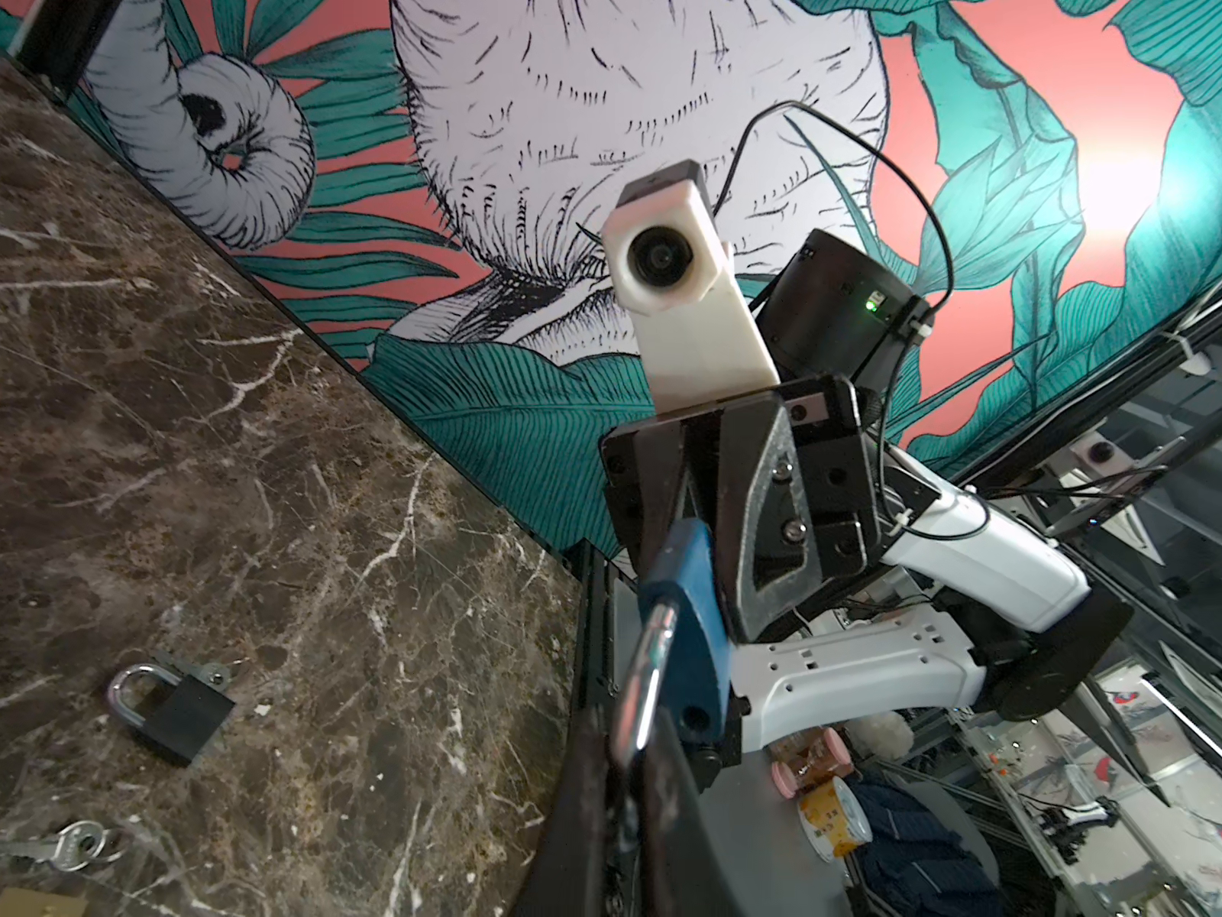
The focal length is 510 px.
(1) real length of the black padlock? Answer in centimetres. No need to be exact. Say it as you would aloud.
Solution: five centimetres
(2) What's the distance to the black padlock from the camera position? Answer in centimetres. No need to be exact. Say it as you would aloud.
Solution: twenty-six centimetres
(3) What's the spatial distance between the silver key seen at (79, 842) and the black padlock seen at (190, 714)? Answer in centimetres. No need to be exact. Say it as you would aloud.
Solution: five centimetres
